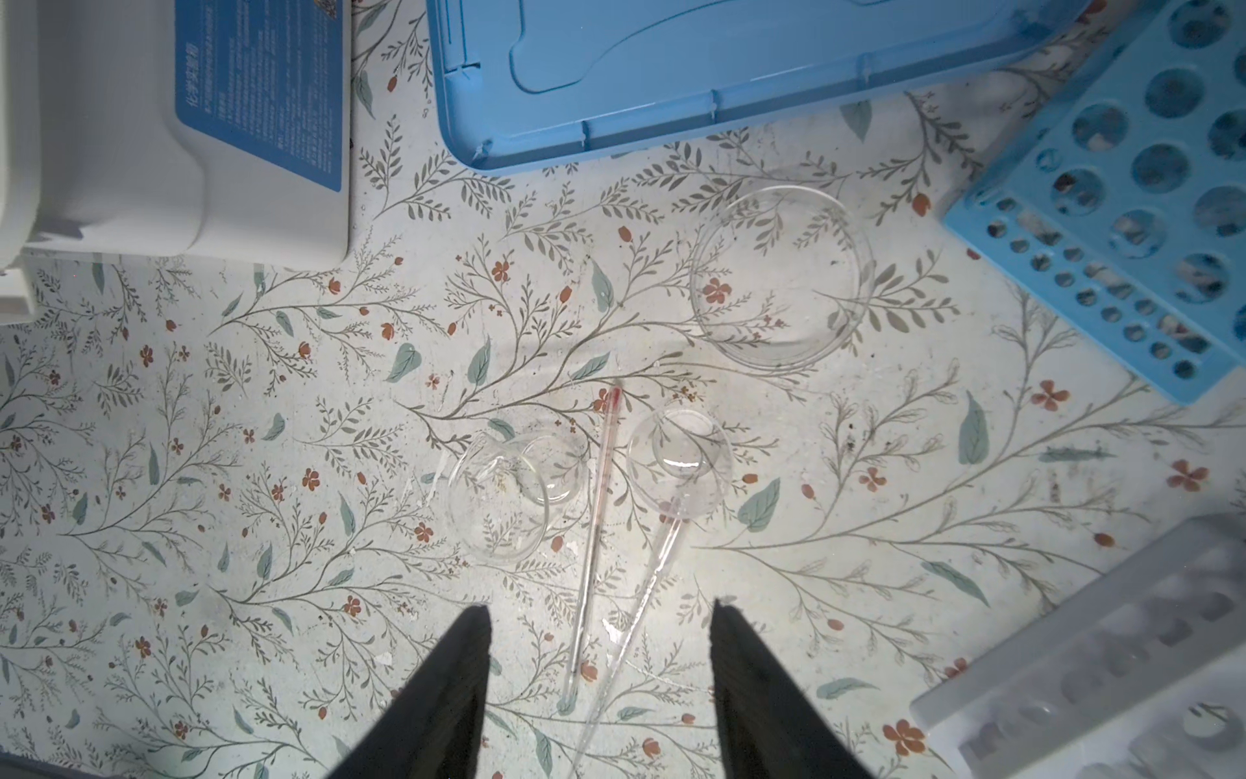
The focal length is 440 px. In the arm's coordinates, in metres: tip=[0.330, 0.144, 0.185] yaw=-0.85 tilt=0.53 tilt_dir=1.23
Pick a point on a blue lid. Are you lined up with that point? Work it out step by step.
Blue lid: at (674, 73)
Where the gripper would land: (675, 465)
Error right in the picture ≈ 0.000 m
Error up in the picture ≈ 0.210 m
Picture right, in the arm's axes = (cos(yaw), sin(yaw)) = (cos(-0.85), sin(-0.85)) = (0.660, -0.751)
Picture up, in the arm's axes = (-sin(yaw), cos(yaw)) = (0.751, 0.660)
Move = error right * picture right + error up * picture up = 0.000 * (0.660, -0.751) + 0.210 * (0.751, 0.660) = (0.158, 0.139) m
New position = tip + move = (0.330, 0.144) + (0.158, 0.139) = (0.488, 0.283) m
Distance to move = sqrt(0.158^2 + 0.139^2) = 0.210 m
Lined up (within 0.02 m)? 0.210 >= 0.02, so no
